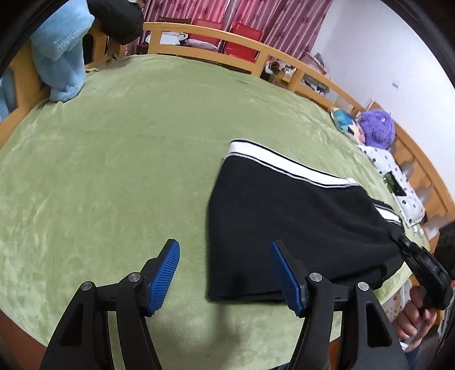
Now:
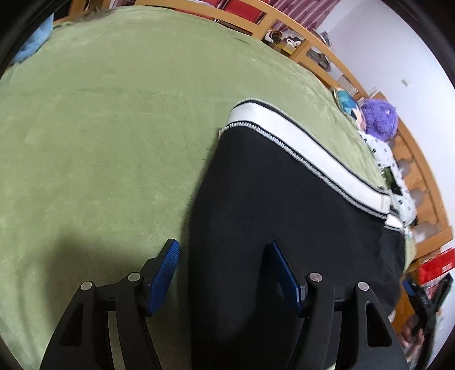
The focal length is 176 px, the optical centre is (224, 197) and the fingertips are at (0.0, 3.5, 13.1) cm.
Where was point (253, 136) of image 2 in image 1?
[246, 161]
